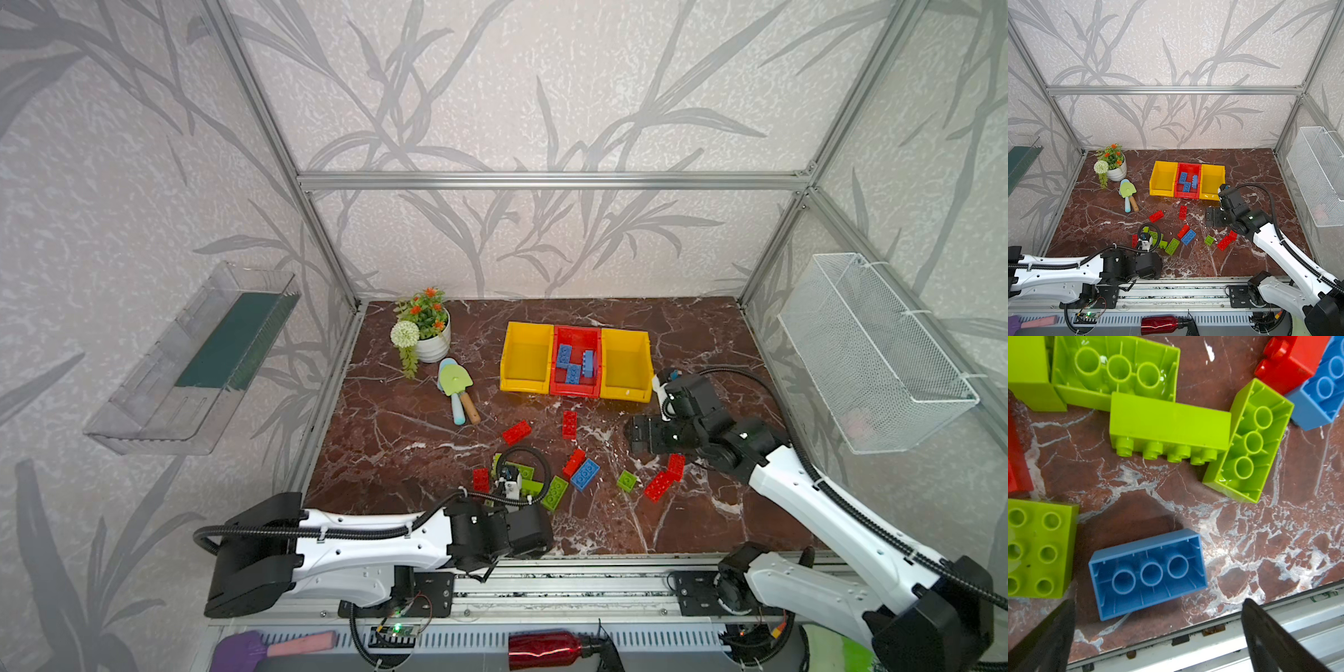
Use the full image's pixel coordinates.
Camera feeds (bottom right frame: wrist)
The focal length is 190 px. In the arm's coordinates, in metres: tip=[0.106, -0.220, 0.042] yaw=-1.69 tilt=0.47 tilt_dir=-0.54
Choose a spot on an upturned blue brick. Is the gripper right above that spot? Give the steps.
Upturned blue brick: pixel (1149, 572)
Going straight down, the gripper lands at: (1149, 594)
Gap right in the picture ≈ 0.001 m
Gap up in the picture ≈ 0.010 m
Picture right, in the arm's axes = (cos(yaw), sin(yaw)) = (cos(-1.69), sin(-1.69)) = (-0.119, -0.993)
Picture up, in the arm's axes = (-sin(yaw), cos(yaw)) = (0.993, -0.119)
Move = gap right × picture right + gap up × picture up = 0.001 × (-0.119, -0.993) + 0.010 × (0.993, -0.119) = (0.010, -0.002) m
Goal = tip + move = (0.106, -0.220) + (0.010, -0.002) = (0.116, -0.222) m
Distance to move = √(0.010² + (-0.002)²) = 0.010 m
Lined up (within 0.02 m)? 0.010 < 0.02, so yes
